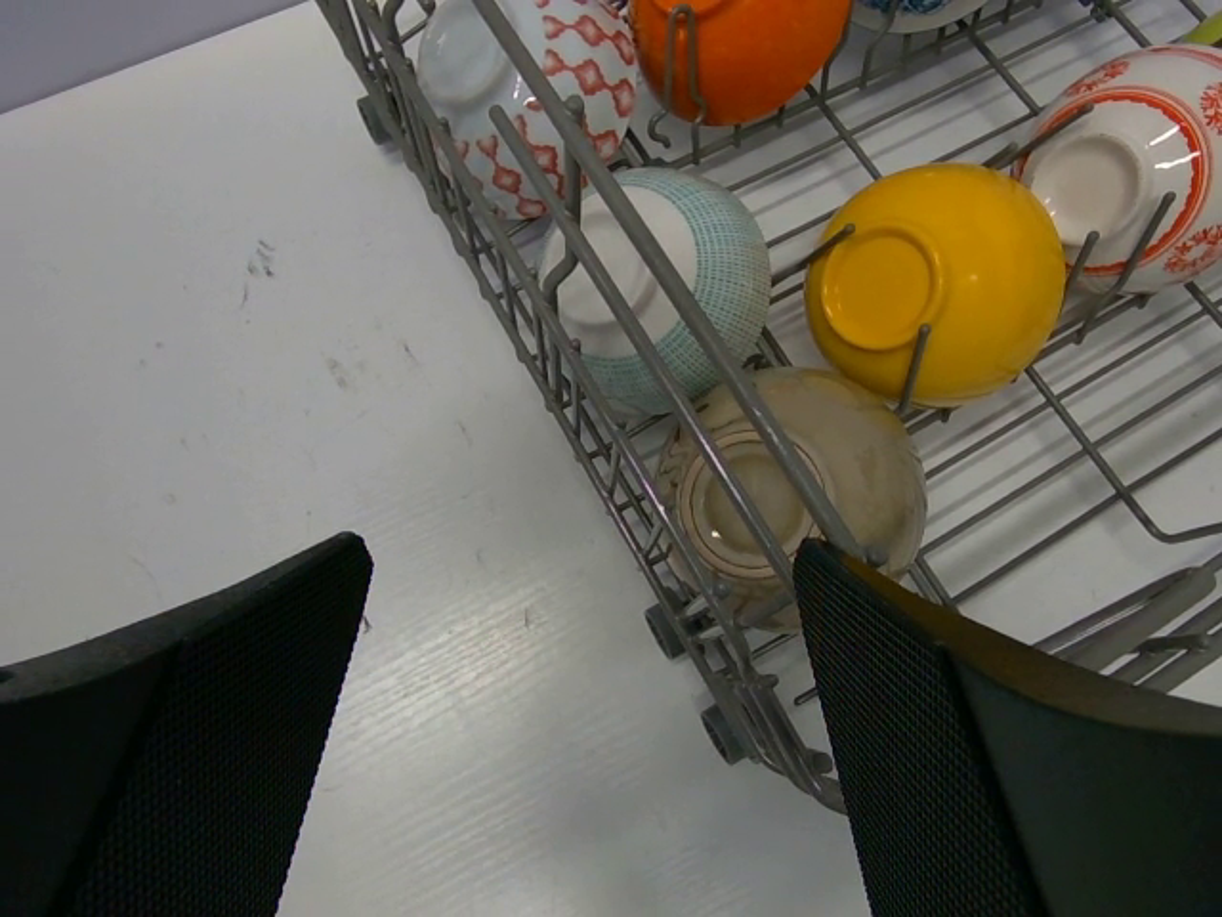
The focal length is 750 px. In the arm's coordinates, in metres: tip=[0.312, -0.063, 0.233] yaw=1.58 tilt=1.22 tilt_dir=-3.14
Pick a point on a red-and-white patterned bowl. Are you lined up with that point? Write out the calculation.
Red-and-white patterned bowl: at (1148, 142)
Spot straight below the gripper: (589, 653)
Gap right in the image ≈ 0.237 m
Gap up in the image ≈ 0.205 m
Image right, in the arm's axes = (cos(yaw), sin(yaw)) = (cos(1.58), sin(1.58)) = (-0.009, 1.000)
Image up, in the arm's axes = (-sin(yaw), cos(yaw)) = (-1.000, -0.009)
Move = gap right * image right + gap up * image up = 0.237 * (-0.009, 1.000) + 0.205 * (-1.000, -0.009) = (-0.207, 0.235) m
Target = tip + move = (0.312, -0.063) + (-0.207, 0.235) = (0.105, 0.172) m
Length of the move = sqrt((-0.207)^2 + 0.235^2) = 0.313 m
Lined up (within 0.02 m)? 0.313 >= 0.02, so no
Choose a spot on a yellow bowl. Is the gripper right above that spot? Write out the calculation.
Yellow bowl: at (951, 249)
Spot straight below the gripper: (589, 653)
Gap right in the image ≈ 0.141 m
Gap up in the image ≈ 0.147 m
Image right, in the arm's axes = (cos(yaw), sin(yaw)) = (cos(1.58), sin(1.58)) = (-0.009, 1.000)
Image up, in the arm's axes = (-sin(yaw), cos(yaw)) = (-1.000, -0.009)
Move = gap right * image right + gap up * image up = 0.141 * (-0.009, 1.000) + 0.147 * (-1.000, -0.009) = (-0.148, 0.140) m
Target = tip + move = (0.312, -0.063) + (-0.148, 0.140) = (0.164, 0.077) m
Length of the move = sqrt((-0.148)^2 + 0.140^2) = 0.204 m
Lined up (within 0.02 m)? 0.204 >= 0.02, so no
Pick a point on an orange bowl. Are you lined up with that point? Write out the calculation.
Orange bowl: at (760, 48)
Spot straight below the gripper: (589, 653)
Gap right in the image ≈ 0.076 m
Gap up in the image ≈ 0.267 m
Image right, in the arm's axes = (cos(yaw), sin(yaw)) = (cos(1.58), sin(1.58)) = (-0.009, 1.000)
Image up, in the arm's axes = (-sin(yaw), cos(yaw)) = (-1.000, -0.009)
Move = gap right * image right + gap up * image up = 0.076 * (-0.009, 1.000) + 0.267 * (-1.000, -0.009) = (-0.268, 0.074) m
Target = tip + move = (0.312, -0.063) + (-0.268, 0.074) = (0.044, 0.011) m
Length of the move = sqrt((-0.268)^2 + 0.074^2) = 0.278 m
Lined up (within 0.02 m)? 0.278 >= 0.02, so no
